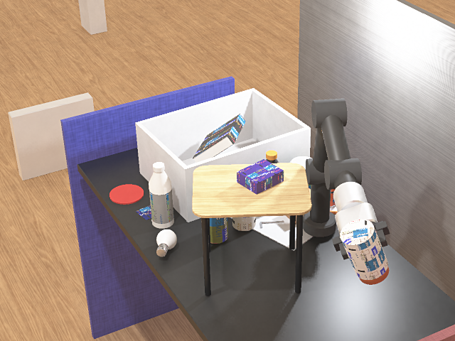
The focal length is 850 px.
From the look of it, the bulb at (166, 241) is 2.17 m from the camera.
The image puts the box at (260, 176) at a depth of 1.97 m.
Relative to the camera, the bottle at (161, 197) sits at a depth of 2.23 m.
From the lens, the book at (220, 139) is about 2.34 m away.
